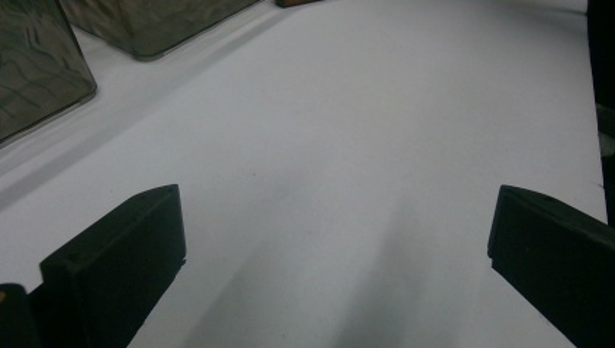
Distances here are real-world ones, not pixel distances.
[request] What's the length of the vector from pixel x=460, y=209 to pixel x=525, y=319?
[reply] 5.2 centimeters
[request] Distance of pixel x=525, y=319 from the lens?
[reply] 12.6 centimeters
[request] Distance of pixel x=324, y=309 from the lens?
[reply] 11.8 centimeters
